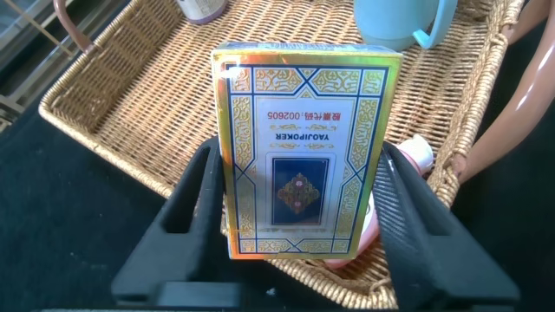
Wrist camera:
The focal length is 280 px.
will need to grip the card box at (x=303, y=147), how wide is it About 0.066 m.
